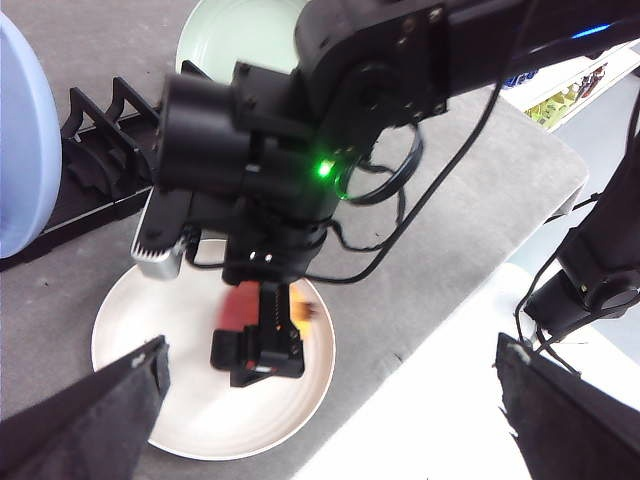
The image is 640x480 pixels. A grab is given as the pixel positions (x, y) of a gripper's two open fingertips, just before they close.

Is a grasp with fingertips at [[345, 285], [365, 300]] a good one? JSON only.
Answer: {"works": false, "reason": "misses"}

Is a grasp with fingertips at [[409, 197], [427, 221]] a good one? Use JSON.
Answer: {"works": true}

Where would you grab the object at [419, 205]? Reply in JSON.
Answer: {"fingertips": [[408, 197], [430, 215]]}

